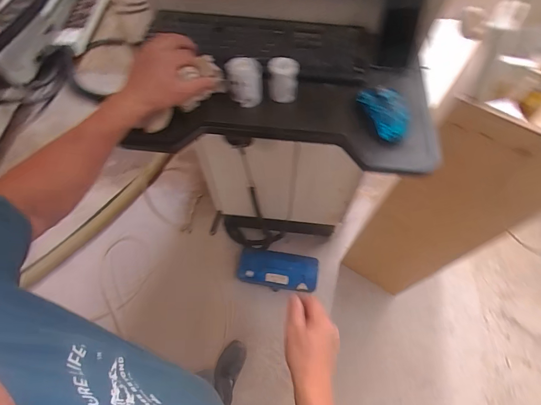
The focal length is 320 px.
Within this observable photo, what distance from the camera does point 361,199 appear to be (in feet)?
5.69

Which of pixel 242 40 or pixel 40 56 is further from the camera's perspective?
pixel 40 56

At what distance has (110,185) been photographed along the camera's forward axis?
5.670 feet

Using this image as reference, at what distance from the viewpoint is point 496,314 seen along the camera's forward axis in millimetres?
1480

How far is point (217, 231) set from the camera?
1.64 m

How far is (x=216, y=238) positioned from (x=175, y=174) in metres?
0.44

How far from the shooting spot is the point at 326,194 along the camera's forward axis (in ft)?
4.03

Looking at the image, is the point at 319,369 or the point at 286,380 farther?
the point at 286,380

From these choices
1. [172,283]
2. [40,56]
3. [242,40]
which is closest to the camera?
[242,40]

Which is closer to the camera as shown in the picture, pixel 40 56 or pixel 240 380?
pixel 240 380

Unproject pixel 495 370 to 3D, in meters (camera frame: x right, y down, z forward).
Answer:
(0.938, 0.702, 1.348)

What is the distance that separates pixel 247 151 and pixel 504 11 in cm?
67.8

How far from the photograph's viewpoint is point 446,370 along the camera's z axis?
51.04 inches

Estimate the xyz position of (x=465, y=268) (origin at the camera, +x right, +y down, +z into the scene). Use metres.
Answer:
(0.921, 0.314, 1.530)

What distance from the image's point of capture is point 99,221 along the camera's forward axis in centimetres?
163.5

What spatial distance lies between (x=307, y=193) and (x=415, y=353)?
834mm

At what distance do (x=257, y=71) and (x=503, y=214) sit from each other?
2.092 ft

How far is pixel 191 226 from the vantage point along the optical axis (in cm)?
164.9

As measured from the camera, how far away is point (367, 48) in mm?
624

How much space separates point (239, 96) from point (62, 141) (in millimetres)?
283

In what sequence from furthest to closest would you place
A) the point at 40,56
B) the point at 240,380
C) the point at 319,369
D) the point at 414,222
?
the point at 40,56, the point at 240,380, the point at 414,222, the point at 319,369

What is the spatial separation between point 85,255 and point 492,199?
5.255ft

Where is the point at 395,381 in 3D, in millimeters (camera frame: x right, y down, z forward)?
(516, 739, 1333)
